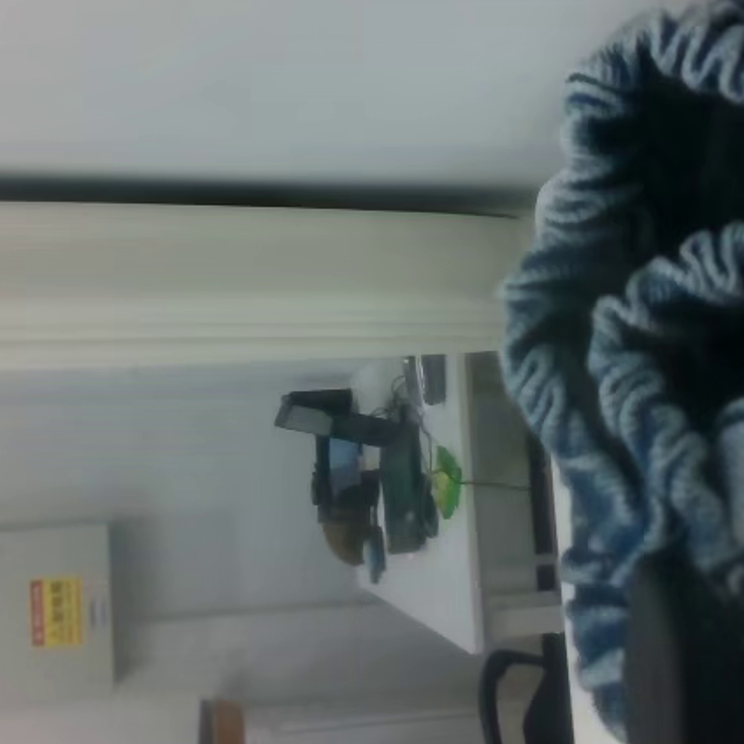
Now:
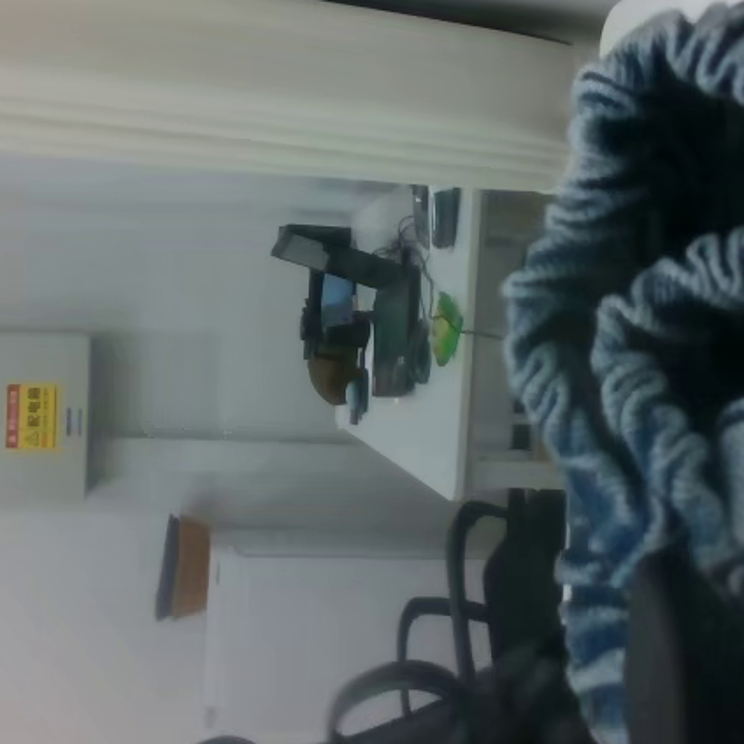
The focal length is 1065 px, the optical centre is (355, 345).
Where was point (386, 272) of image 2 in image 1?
[387, 431]
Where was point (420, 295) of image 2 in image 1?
[420, 450]
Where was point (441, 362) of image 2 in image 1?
[446, 515]
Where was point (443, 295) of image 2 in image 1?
[440, 449]
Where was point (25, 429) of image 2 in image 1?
[50, 624]
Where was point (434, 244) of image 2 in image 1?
[426, 402]
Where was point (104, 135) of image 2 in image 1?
[101, 348]
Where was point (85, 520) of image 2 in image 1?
[115, 712]
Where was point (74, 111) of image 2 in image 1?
[73, 330]
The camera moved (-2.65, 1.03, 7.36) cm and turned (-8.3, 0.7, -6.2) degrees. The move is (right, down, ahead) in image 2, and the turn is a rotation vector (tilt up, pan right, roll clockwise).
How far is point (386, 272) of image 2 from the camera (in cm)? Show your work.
In image 1: (387, 431)
Lens distortion: small
With the camera's turn undone = (387, 431) rotated by (8.3, -0.7, 6.2) degrees = (373, 279)
Shift in x = 373 - 386 = -13 px
Pixels from centre = 373 - 355 = 18 px
Depth = (focal length * move right - pixels from centre * move ahead) / shift = (1065 * (-2.65) - 18 * 7.36) / (-13) = (-2822.25 - 132.48) / (-13) = -2954.73 / (-13) = 227.3 cm
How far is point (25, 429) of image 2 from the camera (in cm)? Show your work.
In image 1: (50, 624)
Lens distortion: small
With the camera's turn undone = (50, 624) rotated by (8.3, -0.7, 6.2) degrees = (24, 431)
Shift in y = 431 - 429 = 2 px, too small to triangulate
Depth by eye: about 297.8 cm
